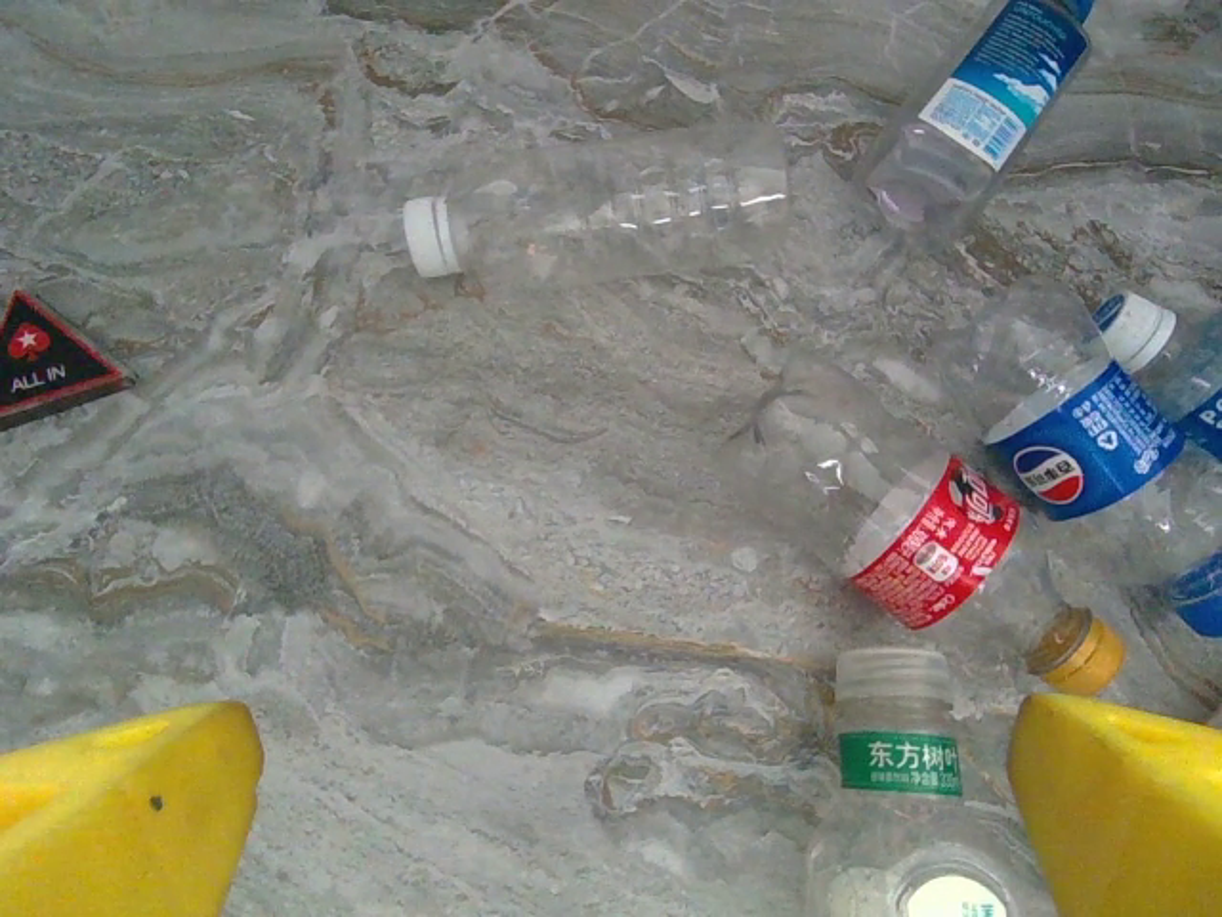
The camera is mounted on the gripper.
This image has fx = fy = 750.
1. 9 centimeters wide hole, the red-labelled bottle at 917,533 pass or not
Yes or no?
yes
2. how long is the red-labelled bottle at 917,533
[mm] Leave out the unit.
158
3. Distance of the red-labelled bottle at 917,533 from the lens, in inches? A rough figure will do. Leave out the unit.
10
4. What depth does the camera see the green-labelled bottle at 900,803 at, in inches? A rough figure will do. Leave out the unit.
10
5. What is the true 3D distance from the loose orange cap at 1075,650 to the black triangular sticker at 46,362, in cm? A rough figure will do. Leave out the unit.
41
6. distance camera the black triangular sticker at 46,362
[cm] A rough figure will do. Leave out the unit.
29
